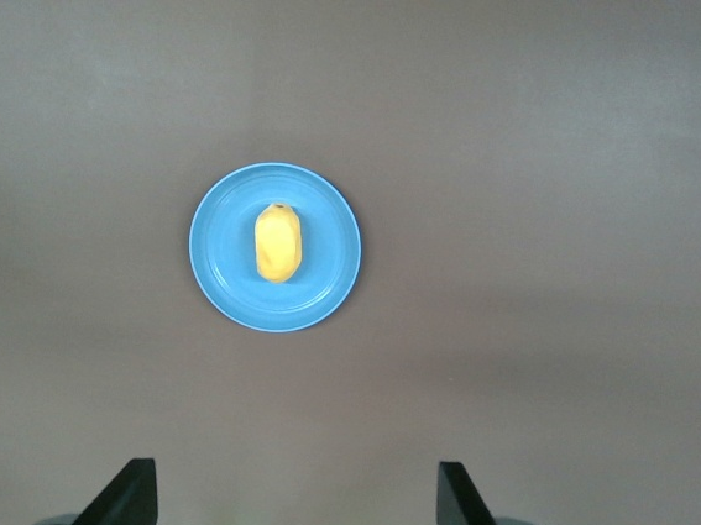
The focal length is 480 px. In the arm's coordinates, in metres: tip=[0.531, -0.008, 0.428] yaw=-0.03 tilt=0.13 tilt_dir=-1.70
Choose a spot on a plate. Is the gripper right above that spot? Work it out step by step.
Plate: pixel (324, 264)
Going straight down, the gripper lands at: (324, 262)
Gap right in the image ≈ 0.000 m
Gap up in the image ≈ -0.003 m
Image right, in the arm's axes = (cos(yaw), sin(yaw)) = (cos(-0.03), sin(-0.03)) = (1.000, -0.030)
Image up, in the arm's axes = (-sin(yaw), cos(yaw)) = (0.030, 1.000)
Move = gap right × image right + gap up × image up = 0.000 × (1.000, -0.030) + (-0.003) × (0.030, 1.000) = (0.000, -0.003) m
New position = tip + move = (0.531, -0.008) + (0.000, -0.003) = (0.531, -0.011) m
Distance to move = √(0.000² + (-0.003)²) = 0.003 m
Lined up (within 0.02 m)? 0.003 < 0.02, so yes
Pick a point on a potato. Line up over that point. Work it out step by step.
Potato: pixel (280, 242)
Going straight down, the gripper lands at: (324, 262)
Gap right in the image ≈ -0.047 m
Gap up in the image ≈ 0.031 m
Image right, in the arm's axes = (cos(yaw), sin(yaw)) = (cos(-0.03), sin(-0.03)) = (1.000, -0.030)
Image up, in the arm's axes = (-sin(yaw), cos(yaw)) = (0.030, 1.000)
Move = gap right × image right + gap up × image up = -0.047 × (1.000, -0.030) + 0.031 × (0.030, 1.000) = (-0.046, 0.032) m
New position = tip + move = (0.531, -0.008) + (-0.046, 0.032) = (0.485, 0.024) m
Distance to move = √((-0.046)² + 0.032²) = 0.056 m
Lined up already (within 0.02 m)? 0.056 ≥ 0.02, so no
